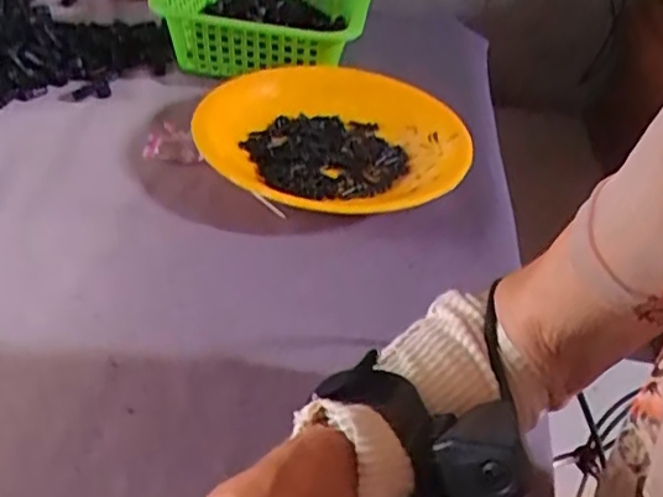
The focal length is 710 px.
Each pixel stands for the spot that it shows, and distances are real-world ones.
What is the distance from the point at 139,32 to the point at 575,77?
4.308ft

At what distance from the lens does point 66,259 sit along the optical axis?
20.18 inches

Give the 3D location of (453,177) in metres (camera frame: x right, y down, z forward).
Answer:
(0.105, -0.061, 0.607)

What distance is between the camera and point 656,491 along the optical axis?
0.857 feet

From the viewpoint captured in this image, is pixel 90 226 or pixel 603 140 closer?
pixel 90 226

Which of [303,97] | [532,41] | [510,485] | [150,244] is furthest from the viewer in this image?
[532,41]

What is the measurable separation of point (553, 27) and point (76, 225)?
152.4cm

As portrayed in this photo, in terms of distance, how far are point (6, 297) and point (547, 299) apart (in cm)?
35.4

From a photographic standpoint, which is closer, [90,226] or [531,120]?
[90,226]

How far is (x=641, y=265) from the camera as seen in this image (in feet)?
0.93

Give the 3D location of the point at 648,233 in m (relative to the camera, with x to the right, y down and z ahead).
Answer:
(0.125, -0.006, 0.278)

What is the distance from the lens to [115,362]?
45.2 cm

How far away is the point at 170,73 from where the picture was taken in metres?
0.77

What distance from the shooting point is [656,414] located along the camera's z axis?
11.14 inches

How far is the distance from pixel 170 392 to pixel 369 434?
0.717ft

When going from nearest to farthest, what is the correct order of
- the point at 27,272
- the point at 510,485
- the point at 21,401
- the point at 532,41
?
the point at 510,485 < the point at 21,401 < the point at 27,272 < the point at 532,41

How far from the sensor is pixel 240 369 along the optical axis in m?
0.46

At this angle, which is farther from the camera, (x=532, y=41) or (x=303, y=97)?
(x=532, y=41)

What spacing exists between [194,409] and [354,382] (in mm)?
185

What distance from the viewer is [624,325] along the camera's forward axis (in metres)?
0.31

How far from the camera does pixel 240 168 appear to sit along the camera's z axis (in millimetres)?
638

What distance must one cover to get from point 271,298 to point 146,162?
20.4 cm

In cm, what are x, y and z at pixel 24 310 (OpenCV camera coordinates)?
(-20.4, 4.1, 46.8)
